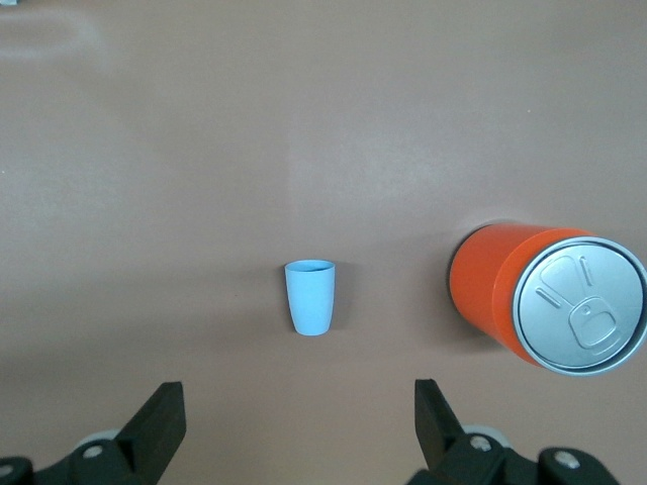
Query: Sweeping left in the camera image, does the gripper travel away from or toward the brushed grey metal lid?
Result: away from
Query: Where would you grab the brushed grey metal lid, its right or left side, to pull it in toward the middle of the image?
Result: left
